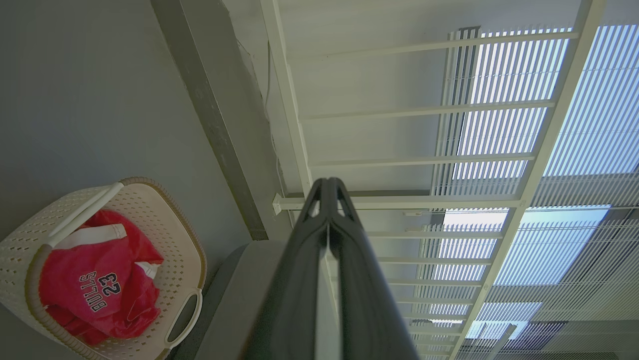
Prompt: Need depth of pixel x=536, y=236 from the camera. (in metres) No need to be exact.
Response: 1.09 metres.

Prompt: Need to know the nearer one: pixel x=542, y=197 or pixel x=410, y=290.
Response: Pixel x=542, y=197.

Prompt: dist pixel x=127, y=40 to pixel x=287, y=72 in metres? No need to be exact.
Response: 0.39 metres.

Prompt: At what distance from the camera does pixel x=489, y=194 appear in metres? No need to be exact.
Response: 0.95 metres.

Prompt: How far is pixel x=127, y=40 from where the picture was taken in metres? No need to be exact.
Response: 0.49 metres.

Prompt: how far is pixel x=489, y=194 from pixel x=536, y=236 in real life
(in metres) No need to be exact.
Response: 0.43 metres.

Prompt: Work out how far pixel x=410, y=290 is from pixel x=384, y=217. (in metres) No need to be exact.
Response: 0.44 metres.

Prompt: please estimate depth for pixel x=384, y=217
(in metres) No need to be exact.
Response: 1.18 metres.

